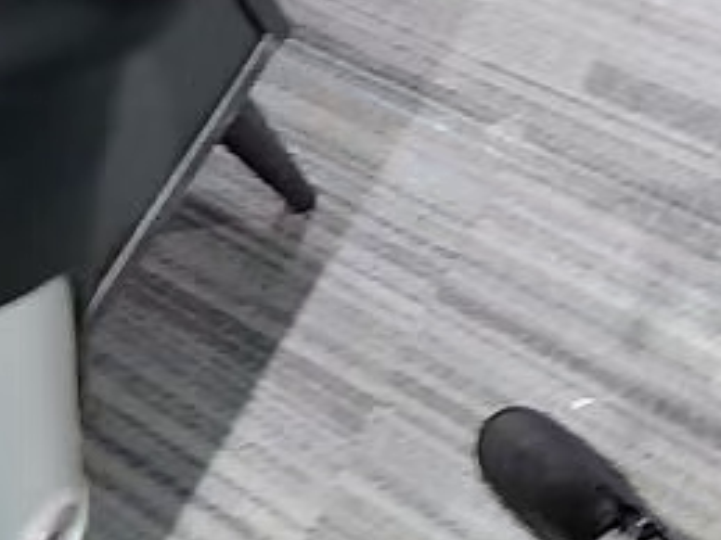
So how far away from us is the spot at pixel (368, 221) in this picture?
Options: 67.1 cm | 33.2 cm | 274.9 cm | 135.8 cm
=> 67.1 cm
Taking depth into account, what's the distance between the spot at pixel (382, 260) and the spot at pixel (207, 438)?
Options: 11.4 cm | 4.7 cm | 17.8 cm | 7.4 cm
=> 17.8 cm
How far would I have to move to get from the spot at pixel (279, 118) to the spot at pixel (123, 357) in a straight line?
Options: 22.0 cm | 5.9 cm | 11.4 cm
=> 22.0 cm
Give me the range from the camera to the spot at pixel (207, 438).
Options: 102.0 cm | 158.9 cm | 42.1 cm | 65.5 cm
=> 65.5 cm
What's the distance to the spot at pixel (341, 171) from the camera position?
Options: 45.3 cm | 68.8 cm
=> 68.8 cm
How much distance separates the camera from the spot at pixel (318, 502)?
Options: 41.8 cm | 62.6 cm
=> 62.6 cm
Check whether the distance from the camera to the spot at pixel (279, 118) is below 200 cm.
Options: Yes | No
=> Yes
